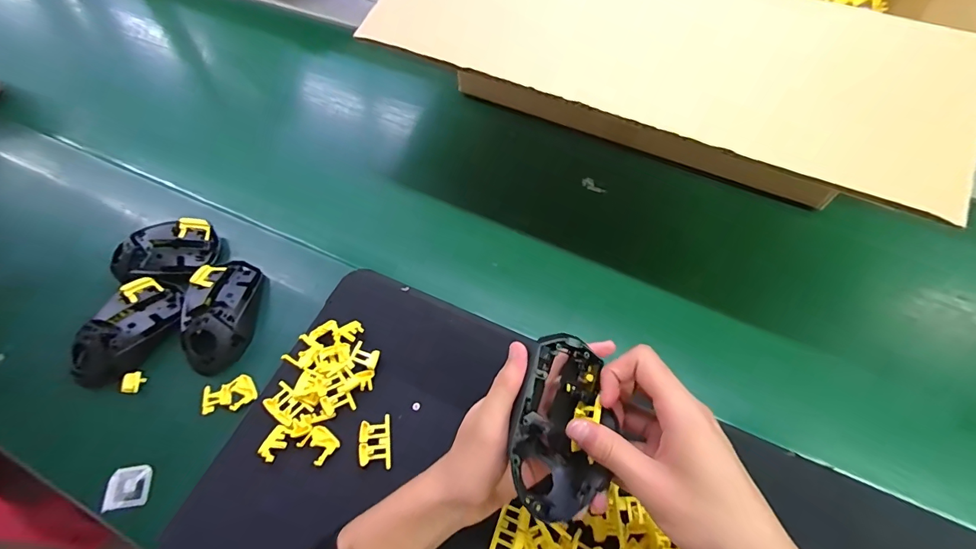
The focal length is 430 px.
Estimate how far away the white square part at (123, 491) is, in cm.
37.6
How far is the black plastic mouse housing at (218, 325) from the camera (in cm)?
43.2
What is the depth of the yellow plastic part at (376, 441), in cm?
37.5
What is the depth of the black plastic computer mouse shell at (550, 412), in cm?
30.0
